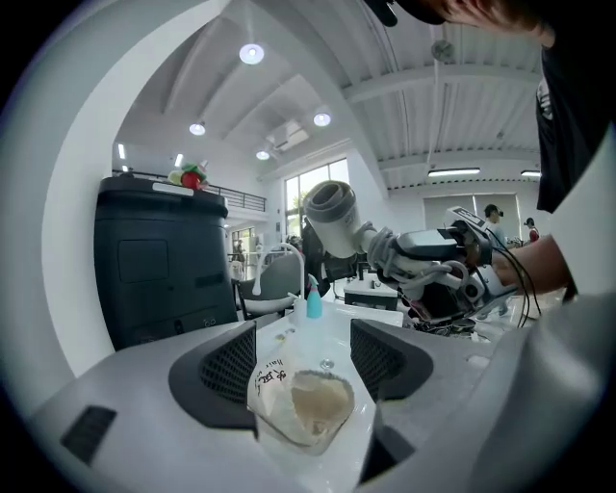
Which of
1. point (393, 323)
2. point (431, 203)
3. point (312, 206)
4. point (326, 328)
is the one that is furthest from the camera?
point (431, 203)

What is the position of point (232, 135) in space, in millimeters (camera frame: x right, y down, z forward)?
(-2910, -4488, 4553)

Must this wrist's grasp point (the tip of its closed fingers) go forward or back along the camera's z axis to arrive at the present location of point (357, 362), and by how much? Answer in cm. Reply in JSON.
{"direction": "back", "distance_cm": 3.5}

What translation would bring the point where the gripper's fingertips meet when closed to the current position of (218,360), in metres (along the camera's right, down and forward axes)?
(-0.047, -0.003, -0.060)

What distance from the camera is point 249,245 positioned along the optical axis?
600.1 cm

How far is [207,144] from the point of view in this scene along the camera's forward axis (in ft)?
14.020

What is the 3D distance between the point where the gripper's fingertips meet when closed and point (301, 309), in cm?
53.5

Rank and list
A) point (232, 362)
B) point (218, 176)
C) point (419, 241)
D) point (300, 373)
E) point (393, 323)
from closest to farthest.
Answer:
point (232, 362)
point (419, 241)
point (300, 373)
point (393, 323)
point (218, 176)

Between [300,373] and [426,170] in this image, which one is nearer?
[300,373]

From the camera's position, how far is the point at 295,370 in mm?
288

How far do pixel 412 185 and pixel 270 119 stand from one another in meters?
5.396

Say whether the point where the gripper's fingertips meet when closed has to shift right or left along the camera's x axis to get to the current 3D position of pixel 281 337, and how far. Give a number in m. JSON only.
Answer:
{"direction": "left", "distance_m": 0.101}

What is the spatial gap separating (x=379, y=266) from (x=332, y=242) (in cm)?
7.8

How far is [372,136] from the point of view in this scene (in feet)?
6.608

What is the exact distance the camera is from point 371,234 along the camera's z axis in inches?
7.74

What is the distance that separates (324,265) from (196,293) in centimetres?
130.4

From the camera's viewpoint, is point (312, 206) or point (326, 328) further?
point (326, 328)

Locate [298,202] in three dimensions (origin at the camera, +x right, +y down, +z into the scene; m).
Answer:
(-0.333, -2.201, 6.860)

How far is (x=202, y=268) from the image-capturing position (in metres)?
0.472

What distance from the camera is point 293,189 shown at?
698.7 centimetres

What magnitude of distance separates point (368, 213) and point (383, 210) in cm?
53.7

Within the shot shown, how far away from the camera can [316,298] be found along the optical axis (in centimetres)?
69.0

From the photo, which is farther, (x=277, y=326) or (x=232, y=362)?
(x=277, y=326)

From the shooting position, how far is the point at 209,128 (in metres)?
3.811

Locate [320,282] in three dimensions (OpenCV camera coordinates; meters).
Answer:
(0.138, 0.335, 1.369)

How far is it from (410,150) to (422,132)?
0.623m

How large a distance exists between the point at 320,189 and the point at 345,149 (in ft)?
21.250
